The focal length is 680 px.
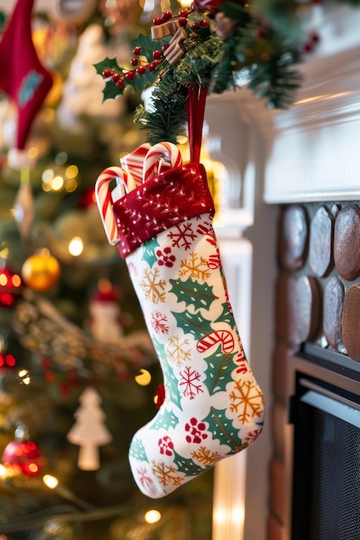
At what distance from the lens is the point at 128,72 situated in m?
1.08

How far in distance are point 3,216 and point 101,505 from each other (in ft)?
3.32

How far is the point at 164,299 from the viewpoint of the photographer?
102 centimetres

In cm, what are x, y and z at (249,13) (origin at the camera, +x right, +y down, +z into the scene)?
(9, -33, 86)

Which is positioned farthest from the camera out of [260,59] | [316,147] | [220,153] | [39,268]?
[39,268]

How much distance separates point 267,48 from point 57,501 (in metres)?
1.73

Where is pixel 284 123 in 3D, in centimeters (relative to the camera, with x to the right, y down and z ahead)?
(19, -26, 123)

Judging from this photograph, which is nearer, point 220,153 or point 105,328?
point 220,153

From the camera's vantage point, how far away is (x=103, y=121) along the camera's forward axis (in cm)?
201

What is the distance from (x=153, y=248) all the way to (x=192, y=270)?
0.23ft

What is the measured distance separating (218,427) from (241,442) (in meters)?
0.04

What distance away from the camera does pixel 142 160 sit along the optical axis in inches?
44.2

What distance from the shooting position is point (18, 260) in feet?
6.75

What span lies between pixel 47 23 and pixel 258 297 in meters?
1.29

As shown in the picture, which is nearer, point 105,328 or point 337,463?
point 337,463

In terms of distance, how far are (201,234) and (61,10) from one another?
1174 millimetres

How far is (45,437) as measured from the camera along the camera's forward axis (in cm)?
217

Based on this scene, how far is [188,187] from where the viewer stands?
1.00 meters

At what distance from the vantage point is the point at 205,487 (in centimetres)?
199

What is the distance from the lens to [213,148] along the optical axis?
54.3 inches

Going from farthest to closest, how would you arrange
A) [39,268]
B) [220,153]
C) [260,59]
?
[39,268] > [220,153] > [260,59]

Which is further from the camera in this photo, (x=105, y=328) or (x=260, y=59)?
(x=105, y=328)

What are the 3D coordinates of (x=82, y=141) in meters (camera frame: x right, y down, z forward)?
(-0.29, -0.38, 2.01)
